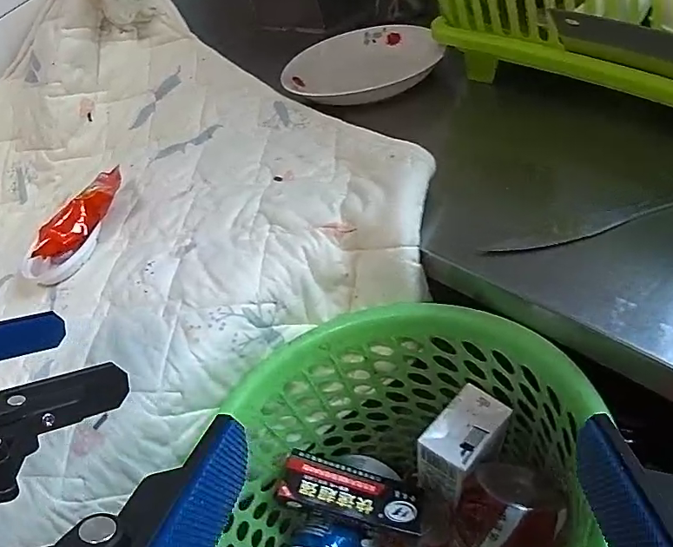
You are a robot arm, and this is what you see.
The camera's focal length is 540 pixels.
Could you check which is nearer to the camera, point <412, 102> or point <633, 162>? Reply in plain English.
In this photo, of point <412, 102> and point <633, 162>, the one closer to the camera is point <633, 162>.
Which is nearer to us in this shot, point <662, 46> or point <472, 164>? Reply in plain English.
Looking at point <662, 46> and point <472, 164>, the camera sits closer to point <662, 46>.
whats closer to the camera point <124, 445> or point <255, 102>
Reply in plain English.
Of point <255, 102> and point <124, 445>, the one nearer the lens is point <124, 445>.
